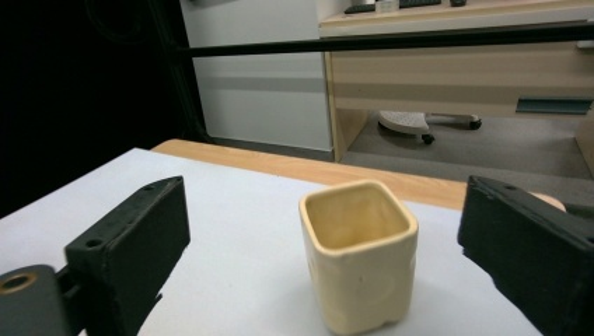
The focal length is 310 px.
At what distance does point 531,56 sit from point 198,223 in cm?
128.7

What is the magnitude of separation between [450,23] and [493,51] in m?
0.204

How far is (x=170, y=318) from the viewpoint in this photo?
0.312 meters

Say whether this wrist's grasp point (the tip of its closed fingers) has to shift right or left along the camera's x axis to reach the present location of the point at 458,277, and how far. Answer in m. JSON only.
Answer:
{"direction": "right", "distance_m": 0.155}

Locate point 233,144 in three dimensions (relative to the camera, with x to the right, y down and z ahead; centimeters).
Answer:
(-41.9, -15.2, 202.7)

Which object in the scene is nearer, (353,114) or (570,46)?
(570,46)

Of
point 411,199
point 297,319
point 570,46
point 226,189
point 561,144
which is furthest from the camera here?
point 561,144

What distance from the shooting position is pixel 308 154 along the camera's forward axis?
1.792 metres

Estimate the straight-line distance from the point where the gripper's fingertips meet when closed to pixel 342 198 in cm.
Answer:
17.9

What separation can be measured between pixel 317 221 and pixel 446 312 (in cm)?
14.3

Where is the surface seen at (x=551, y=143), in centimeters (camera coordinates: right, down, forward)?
(135.9, -12.9, 161.1)

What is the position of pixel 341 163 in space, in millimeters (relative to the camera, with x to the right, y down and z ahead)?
(256, -26, 1744)

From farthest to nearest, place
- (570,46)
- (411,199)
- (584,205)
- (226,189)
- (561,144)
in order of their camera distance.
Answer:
(561,144) > (584,205) > (570,46) > (226,189) > (411,199)

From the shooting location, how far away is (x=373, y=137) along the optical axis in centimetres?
192.8

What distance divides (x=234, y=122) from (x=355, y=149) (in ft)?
2.522

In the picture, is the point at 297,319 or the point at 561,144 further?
the point at 561,144

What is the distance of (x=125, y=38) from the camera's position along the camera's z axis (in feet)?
4.656

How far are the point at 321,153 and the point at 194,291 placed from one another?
145.1cm

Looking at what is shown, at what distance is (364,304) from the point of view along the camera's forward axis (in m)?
0.244

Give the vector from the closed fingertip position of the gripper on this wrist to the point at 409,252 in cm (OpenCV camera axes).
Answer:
(7.6, 5.7, 11.5)

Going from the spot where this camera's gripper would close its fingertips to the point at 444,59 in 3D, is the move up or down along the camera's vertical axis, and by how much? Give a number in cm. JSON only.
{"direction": "up", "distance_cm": 44.7}

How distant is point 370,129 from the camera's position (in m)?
2.034

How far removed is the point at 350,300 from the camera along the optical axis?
0.237m

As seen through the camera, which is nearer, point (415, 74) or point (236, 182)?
point (236, 182)

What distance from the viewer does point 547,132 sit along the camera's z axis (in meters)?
1.713

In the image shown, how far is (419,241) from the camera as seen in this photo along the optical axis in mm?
354

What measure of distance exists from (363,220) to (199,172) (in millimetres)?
370
